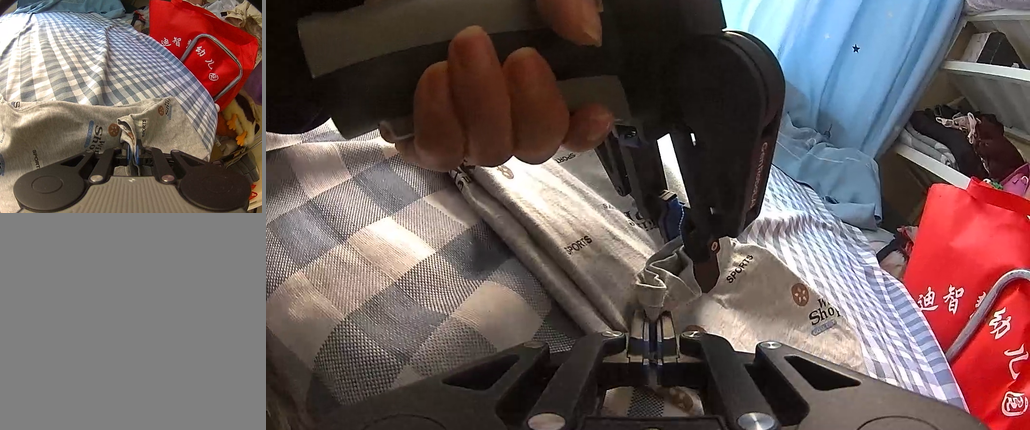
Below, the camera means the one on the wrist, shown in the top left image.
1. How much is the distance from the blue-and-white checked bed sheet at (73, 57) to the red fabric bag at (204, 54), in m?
About 0.481 m, straight-line.
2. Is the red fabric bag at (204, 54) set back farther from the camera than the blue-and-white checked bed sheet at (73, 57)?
Yes.
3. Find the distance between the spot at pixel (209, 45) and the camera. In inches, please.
That's 14.4 in.
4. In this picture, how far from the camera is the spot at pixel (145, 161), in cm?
Maybe 9.9 cm.
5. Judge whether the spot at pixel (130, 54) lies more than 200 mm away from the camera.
Yes.
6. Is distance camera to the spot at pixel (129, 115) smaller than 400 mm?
Yes.
